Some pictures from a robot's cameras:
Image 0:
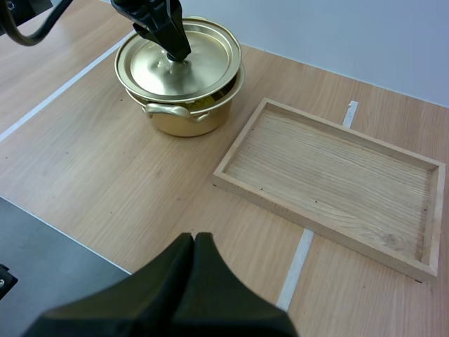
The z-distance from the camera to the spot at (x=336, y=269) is 302 millimetres.
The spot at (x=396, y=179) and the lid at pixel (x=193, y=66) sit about 306 millimetres from each other.
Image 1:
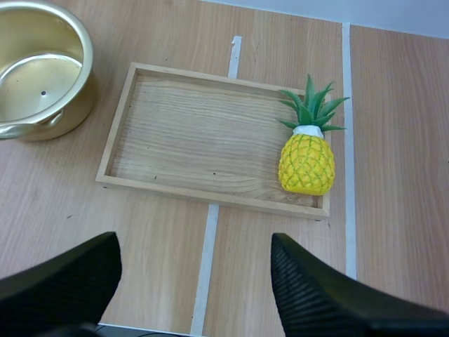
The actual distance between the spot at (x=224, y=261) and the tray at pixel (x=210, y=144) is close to 139 millimetres.
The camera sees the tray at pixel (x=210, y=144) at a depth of 337 millimetres.
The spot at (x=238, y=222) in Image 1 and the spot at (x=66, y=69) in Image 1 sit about 293 millimetres from each other.
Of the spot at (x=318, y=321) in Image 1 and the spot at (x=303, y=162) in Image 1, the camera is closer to the spot at (x=318, y=321) in Image 1.
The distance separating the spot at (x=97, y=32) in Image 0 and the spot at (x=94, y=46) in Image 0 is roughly 49 millimetres.
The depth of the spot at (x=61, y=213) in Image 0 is 332 millimetres.
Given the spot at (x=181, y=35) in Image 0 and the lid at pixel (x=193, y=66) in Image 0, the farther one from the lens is the lid at pixel (x=193, y=66) in Image 0.
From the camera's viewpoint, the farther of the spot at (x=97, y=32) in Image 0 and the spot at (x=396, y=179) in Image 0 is the spot at (x=97, y=32) in Image 0.
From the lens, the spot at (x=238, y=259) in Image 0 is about 306 millimetres away.
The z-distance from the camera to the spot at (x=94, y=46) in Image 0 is 525 millimetres.
